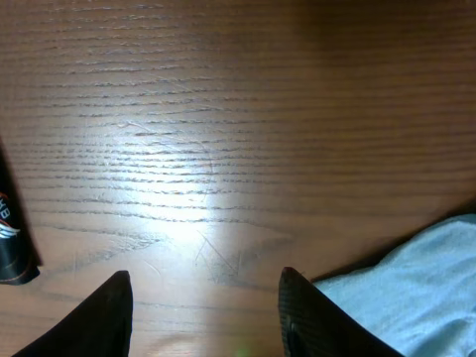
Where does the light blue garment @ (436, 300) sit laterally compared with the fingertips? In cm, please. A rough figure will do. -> Right by 16 cm
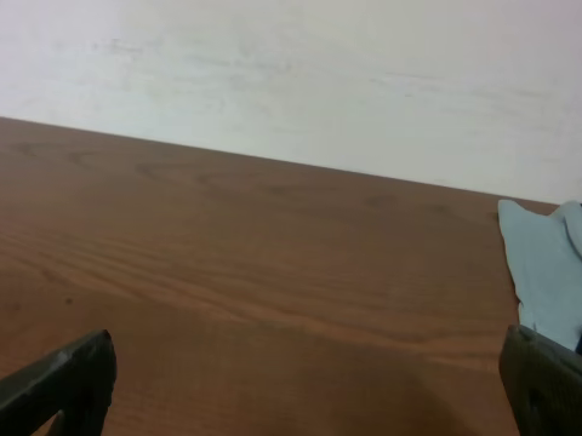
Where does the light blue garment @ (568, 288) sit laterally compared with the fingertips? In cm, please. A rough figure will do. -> Right by 27 cm
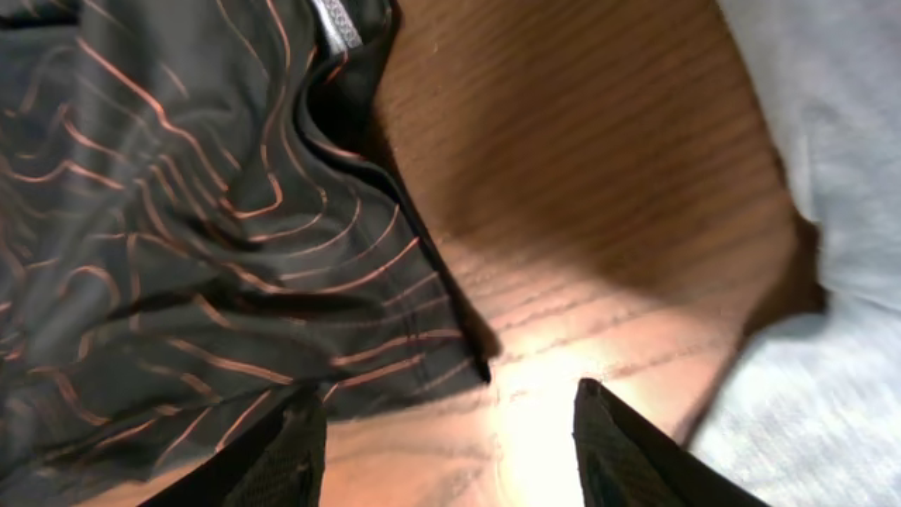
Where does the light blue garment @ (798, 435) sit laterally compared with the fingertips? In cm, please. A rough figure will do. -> Right by 9 cm
